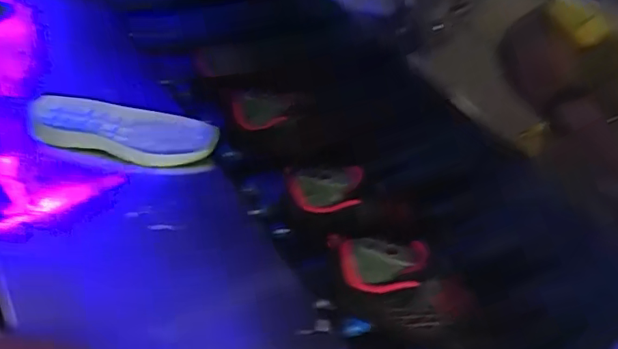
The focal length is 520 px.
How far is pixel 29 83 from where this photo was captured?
653 millimetres

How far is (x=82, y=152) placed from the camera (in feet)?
1.966

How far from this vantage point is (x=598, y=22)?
0.622m

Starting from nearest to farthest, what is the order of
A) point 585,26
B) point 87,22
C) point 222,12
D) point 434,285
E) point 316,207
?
point 434,285 < point 316,207 < point 585,26 < point 87,22 < point 222,12

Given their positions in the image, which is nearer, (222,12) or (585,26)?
(585,26)

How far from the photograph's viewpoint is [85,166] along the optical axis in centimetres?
61.9

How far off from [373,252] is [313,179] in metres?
0.107

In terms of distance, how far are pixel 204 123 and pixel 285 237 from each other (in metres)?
0.176

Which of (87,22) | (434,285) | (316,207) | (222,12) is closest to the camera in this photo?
(434,285)

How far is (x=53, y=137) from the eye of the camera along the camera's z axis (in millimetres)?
587

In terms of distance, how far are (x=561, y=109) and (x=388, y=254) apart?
26.5cm

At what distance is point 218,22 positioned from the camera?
1.030 metres

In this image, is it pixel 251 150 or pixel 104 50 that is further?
pixel 104 50

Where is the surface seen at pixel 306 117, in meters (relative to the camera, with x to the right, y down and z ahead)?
(-0.003, -0.073, 0.663)

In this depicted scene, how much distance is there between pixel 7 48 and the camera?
732mm

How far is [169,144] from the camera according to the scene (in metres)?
0.623

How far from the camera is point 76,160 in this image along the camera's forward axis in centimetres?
61.2

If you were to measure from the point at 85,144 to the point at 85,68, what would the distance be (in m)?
0.396

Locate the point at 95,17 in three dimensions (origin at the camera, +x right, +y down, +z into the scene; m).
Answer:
(-0.364, -0.267, 0.883)

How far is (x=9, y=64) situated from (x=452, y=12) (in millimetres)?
801

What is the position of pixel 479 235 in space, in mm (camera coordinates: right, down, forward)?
(198, 71, 606)

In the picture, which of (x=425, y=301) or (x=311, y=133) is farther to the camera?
(x=311, y=133)

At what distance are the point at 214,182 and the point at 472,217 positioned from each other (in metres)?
0.309
